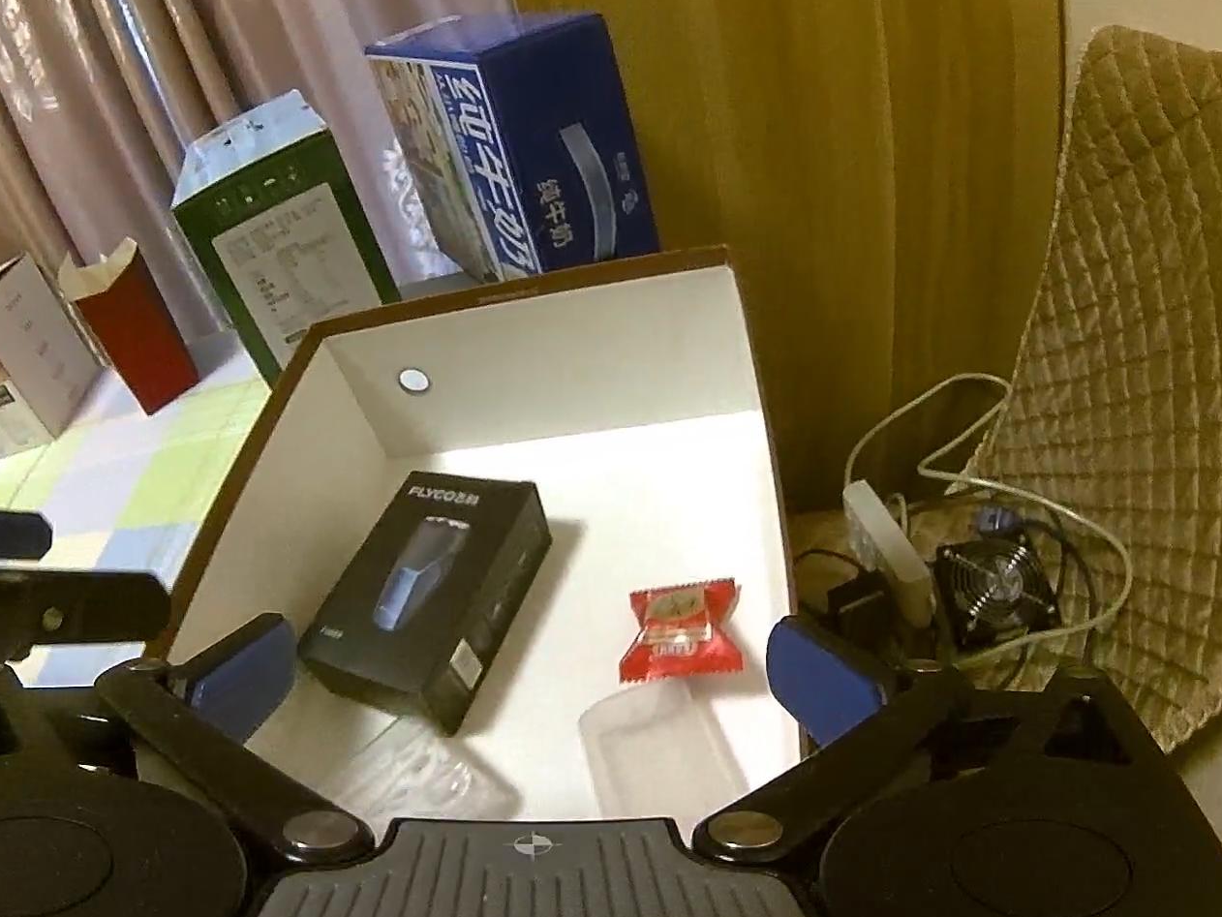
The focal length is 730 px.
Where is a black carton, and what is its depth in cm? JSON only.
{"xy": [412, 623], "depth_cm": 32.7}
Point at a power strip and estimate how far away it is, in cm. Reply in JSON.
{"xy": [880, 544], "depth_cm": 60.7}
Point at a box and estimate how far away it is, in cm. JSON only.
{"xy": [267, 207], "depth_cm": 46.4}
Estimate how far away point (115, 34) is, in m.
1.136
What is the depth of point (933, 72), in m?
0.508
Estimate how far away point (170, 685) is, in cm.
8.7
